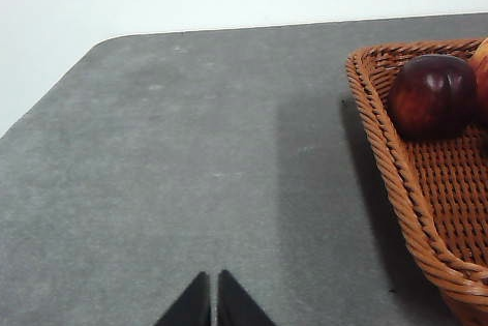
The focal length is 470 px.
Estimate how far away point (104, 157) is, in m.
0.422
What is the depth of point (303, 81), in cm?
52.5
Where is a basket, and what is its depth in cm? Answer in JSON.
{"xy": [451, 191], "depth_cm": 31.6}
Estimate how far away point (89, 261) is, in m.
0.308
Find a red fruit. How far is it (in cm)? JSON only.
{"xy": [432, 89], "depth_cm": 33.9}
